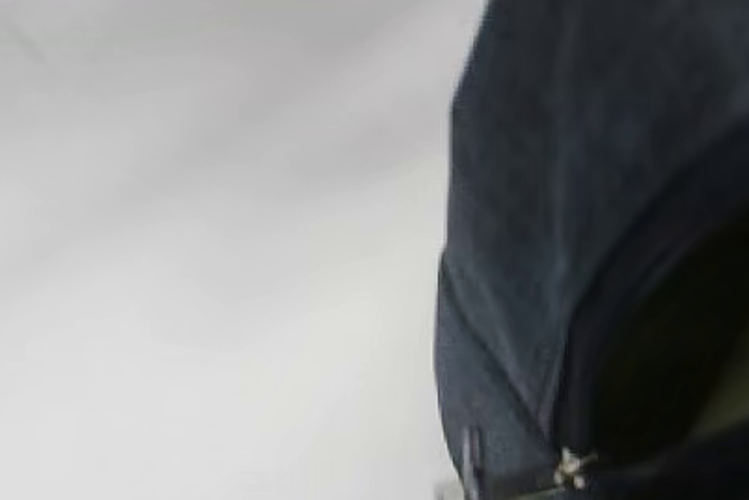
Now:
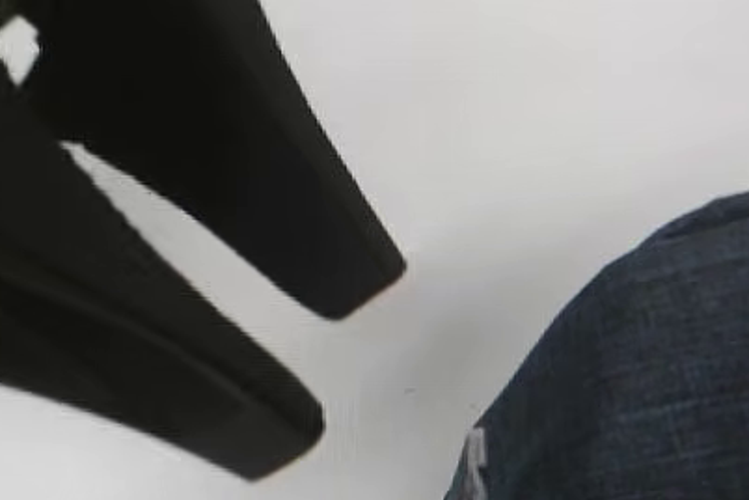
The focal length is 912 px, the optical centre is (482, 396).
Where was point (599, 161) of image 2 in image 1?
out of view
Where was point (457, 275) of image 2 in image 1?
[415, 12]
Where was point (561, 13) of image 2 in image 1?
out of view
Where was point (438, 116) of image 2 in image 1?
out of view
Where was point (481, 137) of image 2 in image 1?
out of view
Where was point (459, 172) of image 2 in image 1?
out of view
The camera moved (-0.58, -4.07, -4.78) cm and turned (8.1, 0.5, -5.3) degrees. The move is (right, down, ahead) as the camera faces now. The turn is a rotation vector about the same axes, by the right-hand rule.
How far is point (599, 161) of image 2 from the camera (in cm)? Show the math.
Same point in image 1: out of view, so can't triangulate
Estimated depth: about 45.2 cm
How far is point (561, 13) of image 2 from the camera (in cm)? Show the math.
Same point in image 1: out of view, so can't triangulate
Estimated depth: about 52.9 cm
